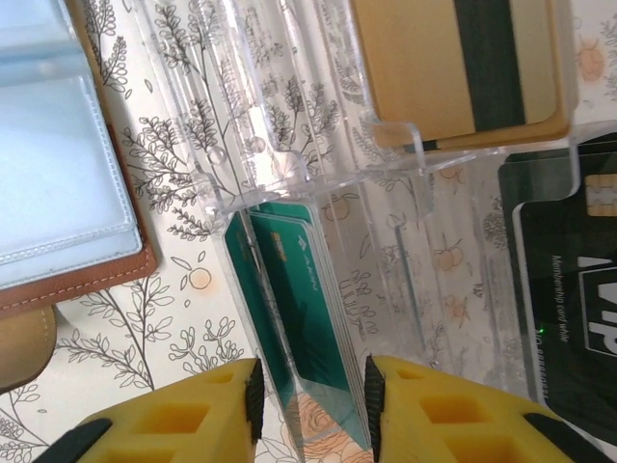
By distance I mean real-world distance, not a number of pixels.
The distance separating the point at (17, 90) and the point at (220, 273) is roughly 9.4 centimeters.
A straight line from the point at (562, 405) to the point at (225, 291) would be 13.0 centimeters long.
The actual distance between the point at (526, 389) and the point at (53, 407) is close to 17.8 centimeters.
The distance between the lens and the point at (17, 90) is 12.0 centimeters.
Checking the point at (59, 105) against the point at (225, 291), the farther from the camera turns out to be the point at (225, 291).
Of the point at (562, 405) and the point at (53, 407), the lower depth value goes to the point at (562, 405).
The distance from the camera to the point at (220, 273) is 16.0 centimeters.
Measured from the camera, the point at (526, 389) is 12.7 centimeters away.
